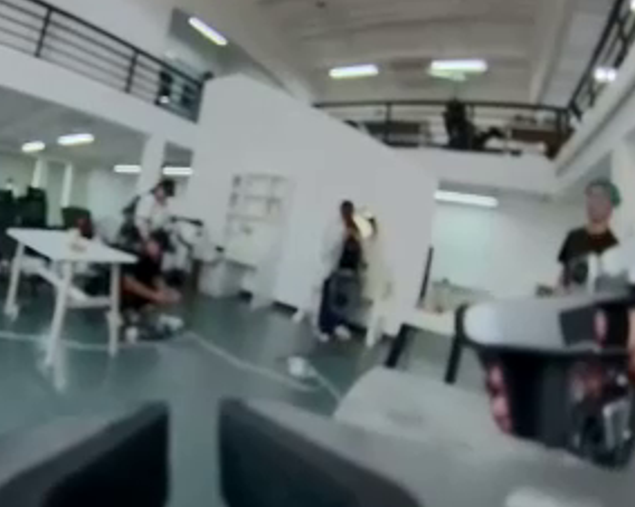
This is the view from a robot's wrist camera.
the surface at (77, 72) → the surface at (486, 295) length	23.9 ft
estimated depth of the surface at (14, 394)	3.8 ft
proximity winner the surface at (253, 32) vs the surface at (77, 72)	The surface at (77, 72)
depth reading for the surface at (3, 97)	8.9 ft
depth reading for the surface at (121, 63)	12.9 ft
